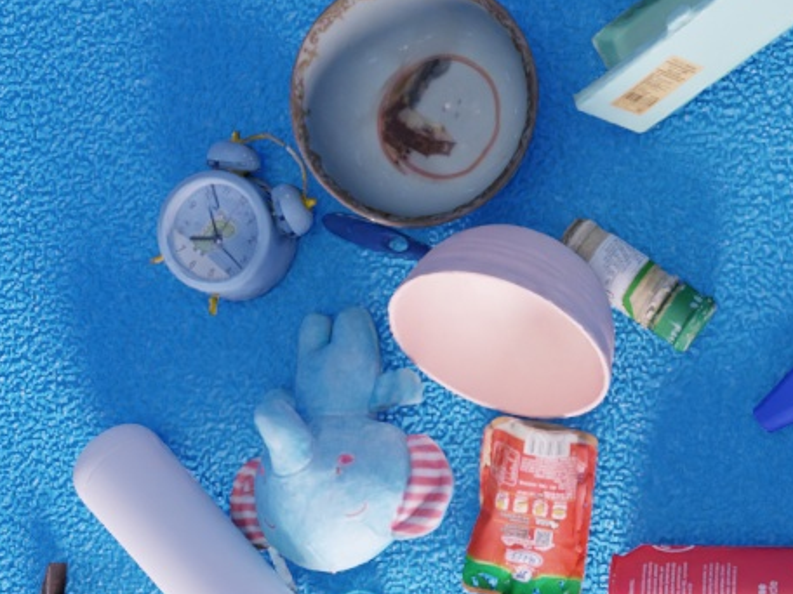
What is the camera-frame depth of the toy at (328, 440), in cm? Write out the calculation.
Edges: (343, 310), (341, 572)
Actual span parallel to the image plane ≈ 17.6 cm
Span in the image = sqrt((343 - 341)^2 + (572 - 310)^2) = 262 px
Focal length ≈ 1600 px
Distance from the camera = focal length * actual span / span in the image = 1600 * 17.6 / 262 = 107.5 cm
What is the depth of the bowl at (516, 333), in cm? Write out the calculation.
Edges: (388, 321), (613, 321)
Actual span parallel to the image plane ≈ 14.5 cm
Span in the image = 613 - 388 = 225 px
Distance from the camera = focal length * actual span / span in the image = 1600 * 14.5 / 225 = 103.1 cm
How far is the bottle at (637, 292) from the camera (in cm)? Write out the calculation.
Edges: (562, 236), (701, 330)
Actual span parallel to the image plane ≈ 11.1 cm
Span in the image = sqrt((701 - 562)^2 + (330 - 236)^2) = 168 px
Distance from the camera = focal length * actual span / span in the image = 1600 * 11.1 / 168 = 105.7 cm
